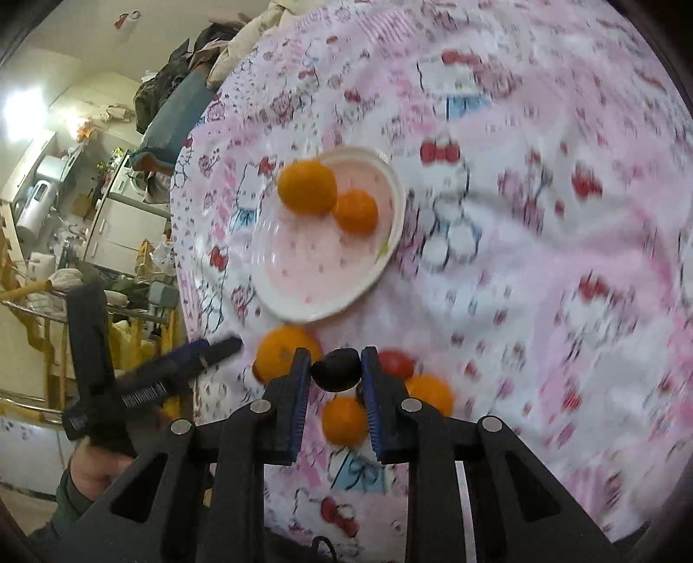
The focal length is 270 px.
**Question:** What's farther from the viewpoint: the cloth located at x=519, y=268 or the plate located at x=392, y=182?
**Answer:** the plate

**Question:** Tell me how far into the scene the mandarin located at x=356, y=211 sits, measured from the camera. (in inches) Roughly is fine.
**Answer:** 9 in

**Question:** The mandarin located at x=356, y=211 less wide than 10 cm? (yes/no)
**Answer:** yes

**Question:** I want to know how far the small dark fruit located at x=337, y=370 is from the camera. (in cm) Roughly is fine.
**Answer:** 12 cm

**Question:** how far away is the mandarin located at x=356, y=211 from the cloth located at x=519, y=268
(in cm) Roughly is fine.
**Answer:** 15 cm

